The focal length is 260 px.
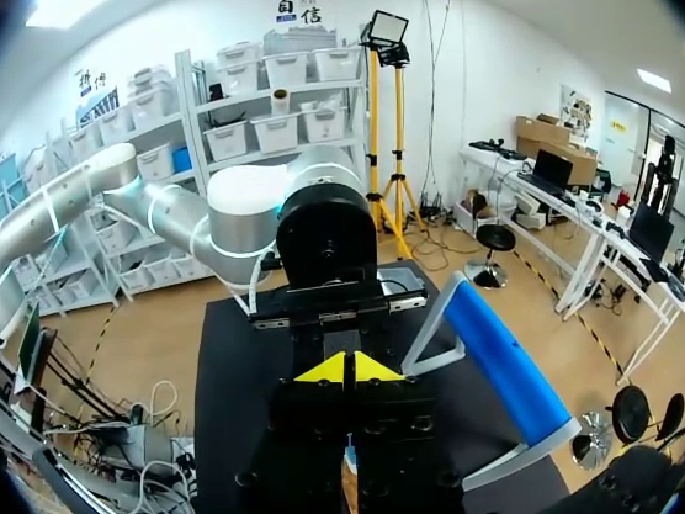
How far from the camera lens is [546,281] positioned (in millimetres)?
1694

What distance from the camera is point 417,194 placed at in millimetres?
2621

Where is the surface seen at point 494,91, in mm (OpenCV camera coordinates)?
(1679, -1868, 2106)

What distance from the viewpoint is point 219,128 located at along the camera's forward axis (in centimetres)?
139.2

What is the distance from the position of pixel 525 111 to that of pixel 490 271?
91.07 inches

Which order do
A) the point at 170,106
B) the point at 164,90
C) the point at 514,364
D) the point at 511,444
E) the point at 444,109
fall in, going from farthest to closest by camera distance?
the point at 444,109 → the point at 170,106 → the point at 164,90 → the point at 511,444 → the point at 514,364

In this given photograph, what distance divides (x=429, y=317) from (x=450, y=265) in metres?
1.757

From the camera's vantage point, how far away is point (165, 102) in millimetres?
1272

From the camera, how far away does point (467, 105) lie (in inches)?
85.44

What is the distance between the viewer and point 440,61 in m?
1.855

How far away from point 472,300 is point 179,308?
2117 millimetres

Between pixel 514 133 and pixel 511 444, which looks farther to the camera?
pixel 514 133

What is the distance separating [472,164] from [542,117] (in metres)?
1.424

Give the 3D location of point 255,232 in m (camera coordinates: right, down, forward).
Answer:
(-0.106, -0.030, 0.305)

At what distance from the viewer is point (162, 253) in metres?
1.829

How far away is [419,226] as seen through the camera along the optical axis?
8.153 feet

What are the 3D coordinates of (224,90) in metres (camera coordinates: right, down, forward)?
(-0.788, -1.102, 1.338)

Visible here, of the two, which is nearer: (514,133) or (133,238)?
(133,238)

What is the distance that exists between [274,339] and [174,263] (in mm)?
1627

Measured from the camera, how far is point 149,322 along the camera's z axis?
5.443 feet

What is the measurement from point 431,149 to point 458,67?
987 millimetres

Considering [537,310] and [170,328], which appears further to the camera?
[170,328]

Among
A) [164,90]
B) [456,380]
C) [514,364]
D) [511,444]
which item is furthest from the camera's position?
[164,90]
